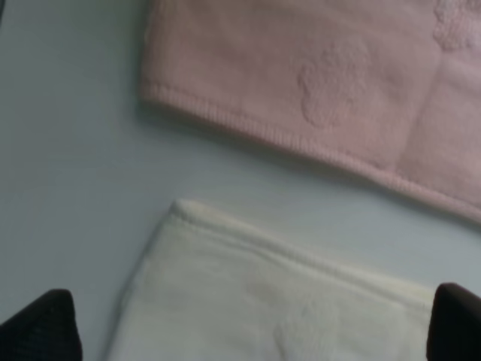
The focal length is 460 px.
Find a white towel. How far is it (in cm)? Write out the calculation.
Pixel: (221, 292)
Edges: (134, 281), (404, 281)
Apparent span = 404 - 134 = 270 px
Real span ≈ 11.9 cm
Distance = focal length · real span / apparent span = 460 · 11.9 / 270 = 20.3 cm
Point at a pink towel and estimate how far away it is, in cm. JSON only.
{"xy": [364, 86], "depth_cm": 19.3}
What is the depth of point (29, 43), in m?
0.194
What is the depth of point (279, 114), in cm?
19.3
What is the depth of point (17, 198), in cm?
20.3
